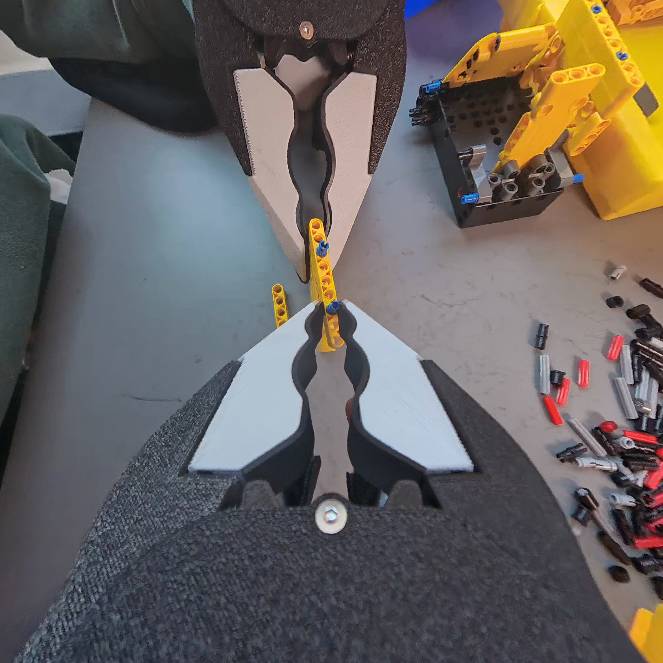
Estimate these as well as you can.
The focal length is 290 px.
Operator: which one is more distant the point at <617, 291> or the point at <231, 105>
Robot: point at <617, 291>
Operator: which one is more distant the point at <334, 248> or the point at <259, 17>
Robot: point at <334, 248>
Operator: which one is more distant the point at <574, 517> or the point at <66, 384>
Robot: point at <66, 384>
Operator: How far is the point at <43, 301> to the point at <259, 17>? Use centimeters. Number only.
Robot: 22.1
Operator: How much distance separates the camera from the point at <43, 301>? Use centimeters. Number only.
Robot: 20.3
